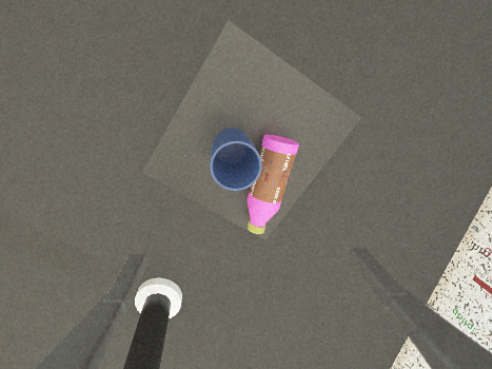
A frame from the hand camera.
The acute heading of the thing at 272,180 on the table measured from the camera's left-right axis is 76 deg.
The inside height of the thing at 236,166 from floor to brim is 10.5 cm.
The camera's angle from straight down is 22 deg.
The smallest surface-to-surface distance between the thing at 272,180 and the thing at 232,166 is 1.0 cm.
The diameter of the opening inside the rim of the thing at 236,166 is 6.0 cm.
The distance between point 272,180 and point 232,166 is 7.2 cm.
